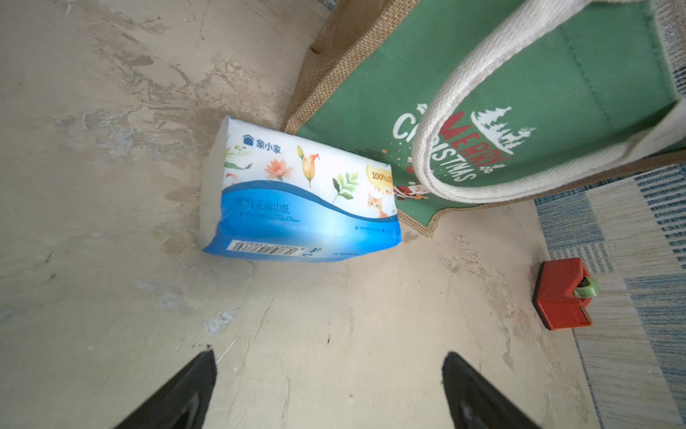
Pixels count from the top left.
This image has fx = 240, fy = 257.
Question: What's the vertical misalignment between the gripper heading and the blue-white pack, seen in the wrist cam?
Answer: Up by 2.8 cm.

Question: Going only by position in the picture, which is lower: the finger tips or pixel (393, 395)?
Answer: Pixel (393, 395).

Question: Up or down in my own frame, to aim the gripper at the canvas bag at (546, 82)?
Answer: Up.

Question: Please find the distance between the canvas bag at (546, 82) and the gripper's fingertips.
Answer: Around 18.3 cm.

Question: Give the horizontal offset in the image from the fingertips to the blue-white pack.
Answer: Left by 2.1 cm.

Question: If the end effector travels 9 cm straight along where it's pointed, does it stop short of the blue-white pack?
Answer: No.

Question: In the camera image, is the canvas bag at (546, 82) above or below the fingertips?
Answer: Above.

